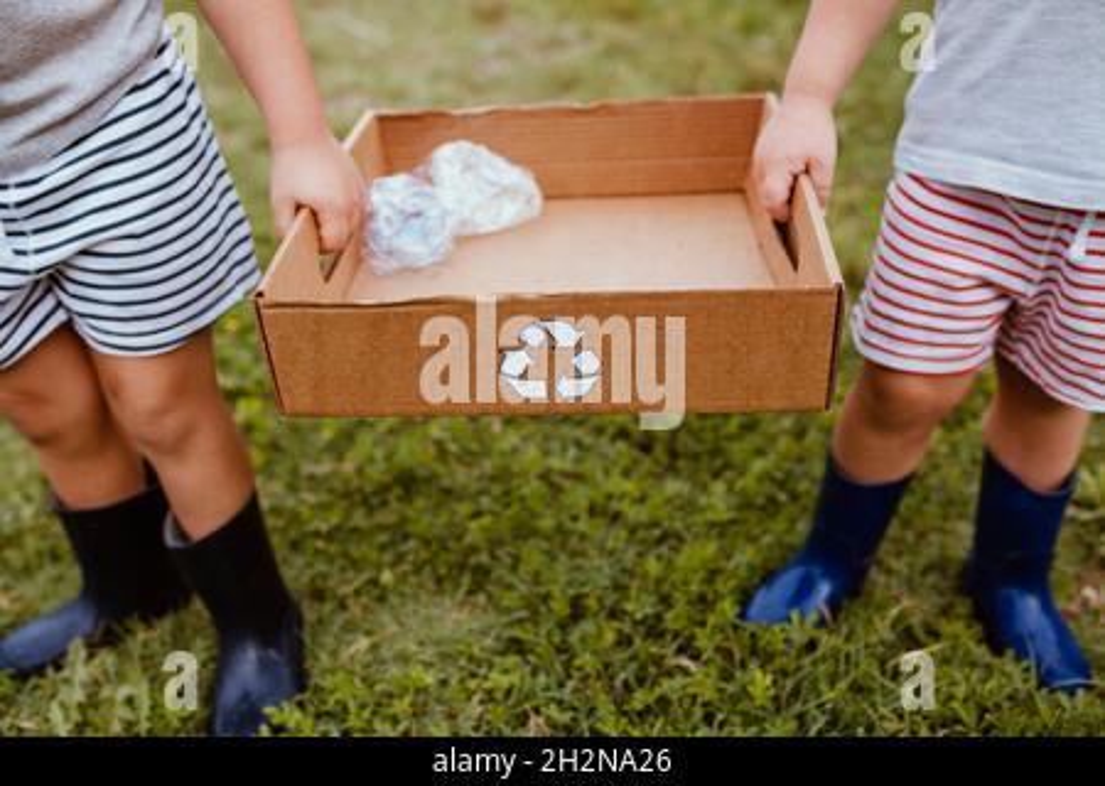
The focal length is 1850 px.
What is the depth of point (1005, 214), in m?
1.30
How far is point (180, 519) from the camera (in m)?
1.47
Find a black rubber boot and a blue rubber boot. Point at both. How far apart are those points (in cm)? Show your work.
Black rubber boot: pixel (244, 620), depth ≈ 153.1 cm
Blue rubber boot: pixel (1022, 575), depth ≈ 155.0 cm
Gap in the image plane ≈ 65.0 cm
Depth gap = 155.0 - 153.1 = 1.9 cm
Straight-line distance = √(gap in the image plane² + depth gap²) = √(65.0² + 1.9²) = 65.0 cm
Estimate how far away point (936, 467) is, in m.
1.75
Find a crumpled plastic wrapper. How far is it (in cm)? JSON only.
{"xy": [445, 205], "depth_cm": 139.7}
